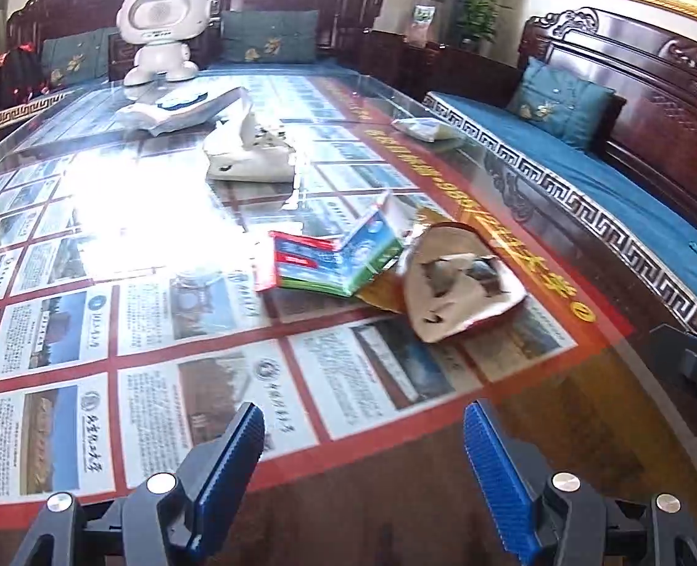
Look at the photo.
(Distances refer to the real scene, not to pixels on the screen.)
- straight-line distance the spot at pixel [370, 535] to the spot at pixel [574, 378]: 18.2 cm.
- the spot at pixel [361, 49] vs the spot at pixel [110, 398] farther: The spot at pixel [361, 49].
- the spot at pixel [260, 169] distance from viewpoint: 36.5 cm.
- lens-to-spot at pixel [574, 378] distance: 22.9 cm.
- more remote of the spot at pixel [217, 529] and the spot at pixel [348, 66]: The spot at pixel [348, 66].
